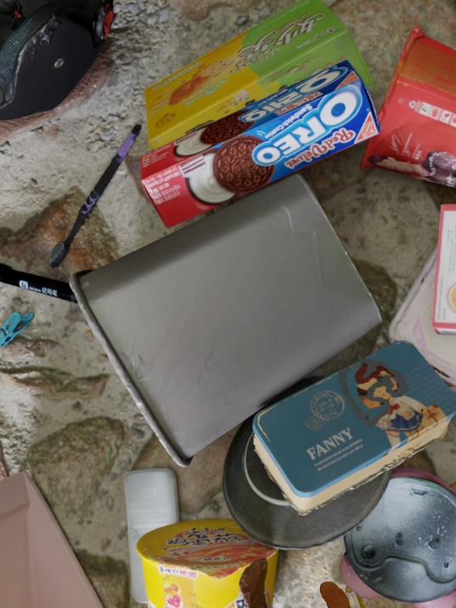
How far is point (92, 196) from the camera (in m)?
0.861
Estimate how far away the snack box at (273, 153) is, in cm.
67.8
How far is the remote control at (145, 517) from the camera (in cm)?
80.6
